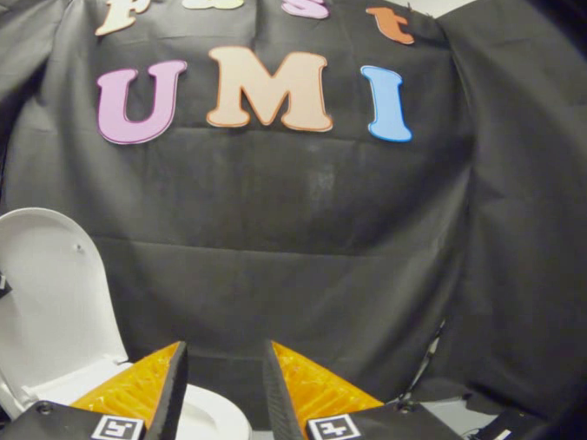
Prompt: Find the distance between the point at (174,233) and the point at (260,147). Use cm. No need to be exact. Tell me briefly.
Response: Close to 35 cm.

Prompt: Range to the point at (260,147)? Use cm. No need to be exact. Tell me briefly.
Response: 71 cm, roughly.

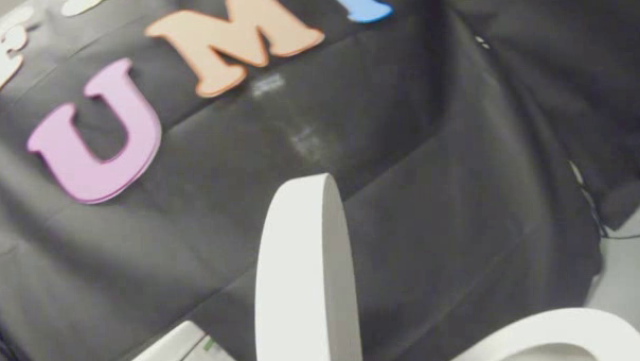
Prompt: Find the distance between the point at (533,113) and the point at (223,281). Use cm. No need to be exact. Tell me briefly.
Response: Close to 105 cm.

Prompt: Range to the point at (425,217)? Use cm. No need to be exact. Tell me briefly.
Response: 76 cm, roughly.

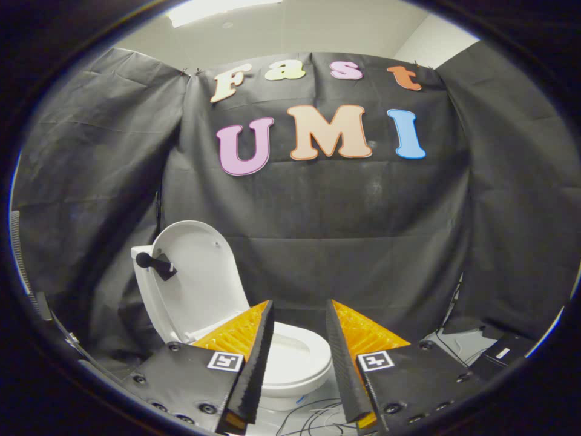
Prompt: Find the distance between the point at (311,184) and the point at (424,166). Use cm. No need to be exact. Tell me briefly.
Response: Close to 52 cm.

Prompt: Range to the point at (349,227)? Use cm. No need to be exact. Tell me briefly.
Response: 79 cm, roughly.

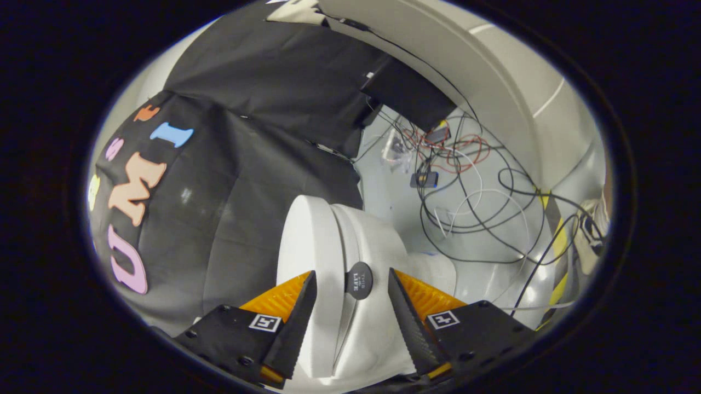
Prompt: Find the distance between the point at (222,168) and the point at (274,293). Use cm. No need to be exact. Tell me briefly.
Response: Close to 84 cm.

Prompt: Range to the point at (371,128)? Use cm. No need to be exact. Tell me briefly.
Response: 110 cm, roughly.

